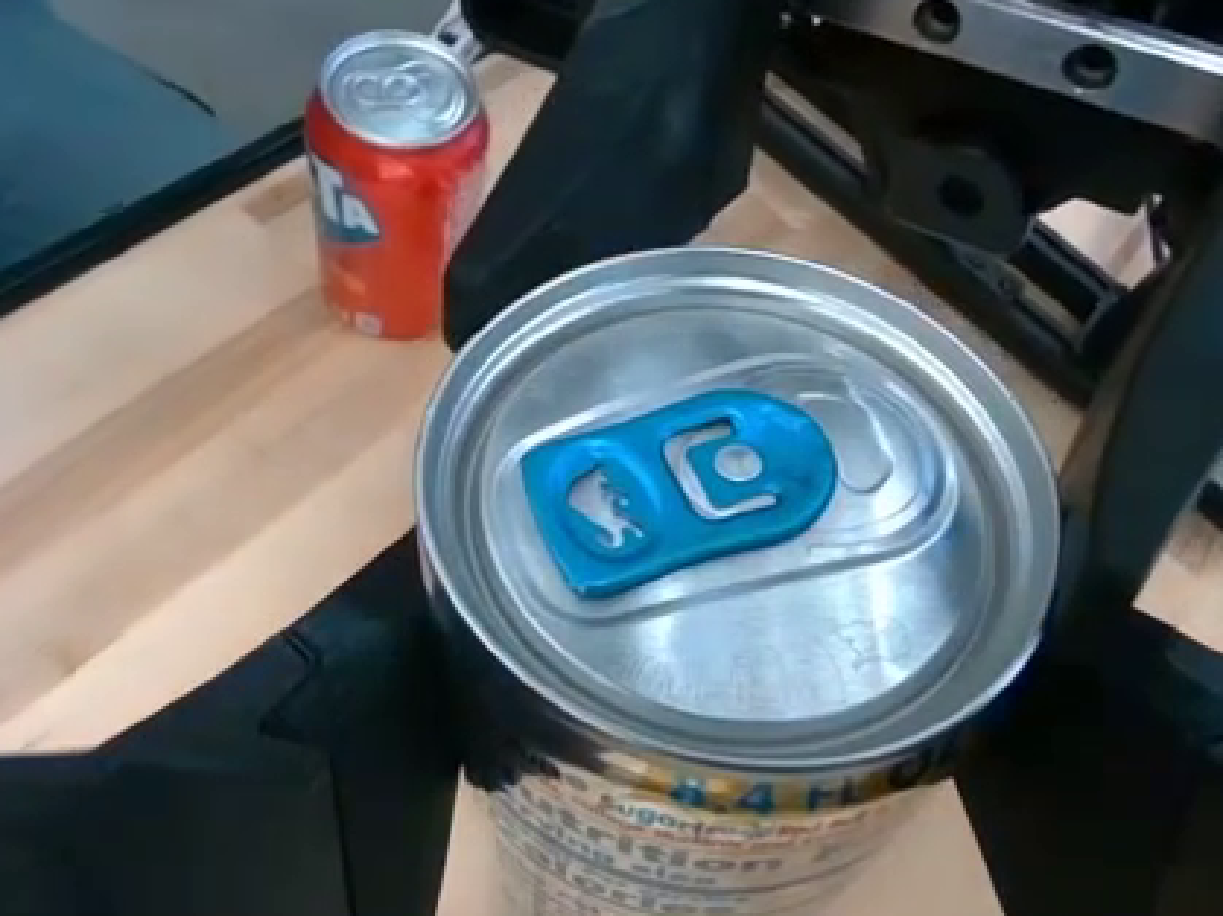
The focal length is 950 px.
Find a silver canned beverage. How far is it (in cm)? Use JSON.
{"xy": [737, 494], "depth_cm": 8.0}
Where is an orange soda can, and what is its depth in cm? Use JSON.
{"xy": [392, 109], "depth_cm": 32.7}
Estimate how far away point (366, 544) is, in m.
0.374
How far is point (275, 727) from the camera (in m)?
0.061
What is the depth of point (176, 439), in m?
0.377
